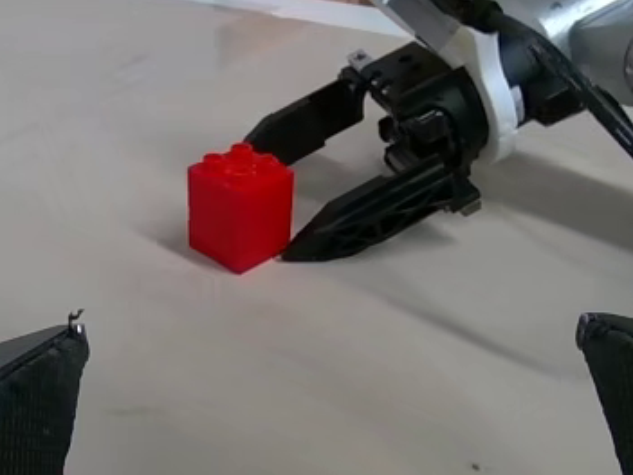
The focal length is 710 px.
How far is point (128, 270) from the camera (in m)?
0.311
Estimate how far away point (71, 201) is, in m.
0.360
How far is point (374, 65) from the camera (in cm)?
33.4
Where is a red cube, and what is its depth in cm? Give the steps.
Location: (238, 188)
Opposite edges: (240, 145), (240, 271)
Span in pixels = 271 - 145 = 126 px
Real span ≈ 5.3 cm
Distance = focal length * real span / span in pixels = 710 * 5.3 / 126 = 29.9 cm
